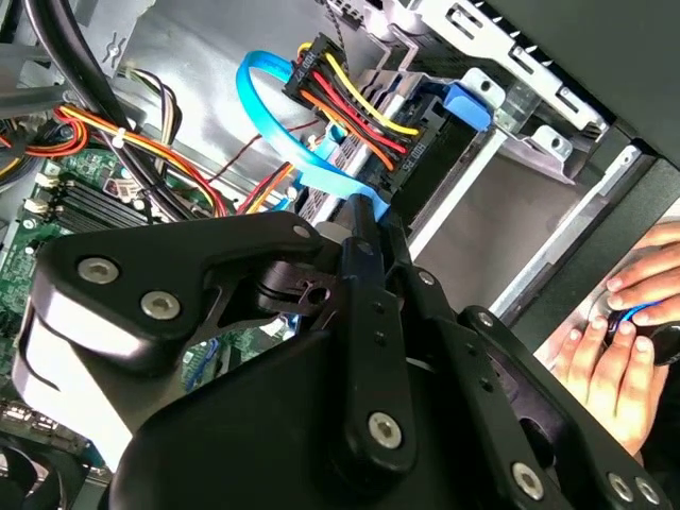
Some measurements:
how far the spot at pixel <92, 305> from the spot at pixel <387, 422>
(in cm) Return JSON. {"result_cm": 4.9}
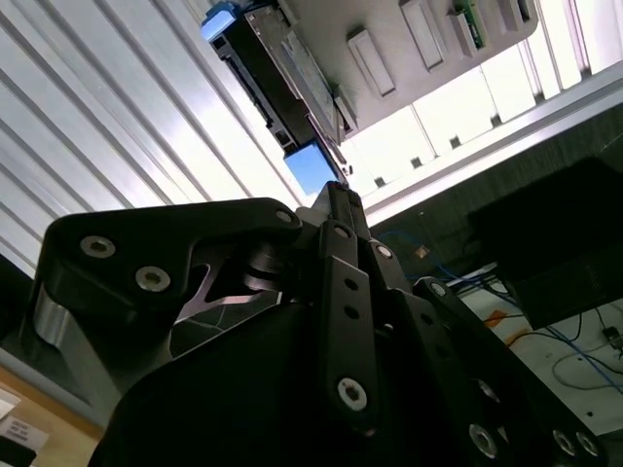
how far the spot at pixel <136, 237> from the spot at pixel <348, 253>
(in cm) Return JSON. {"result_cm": 5.6}
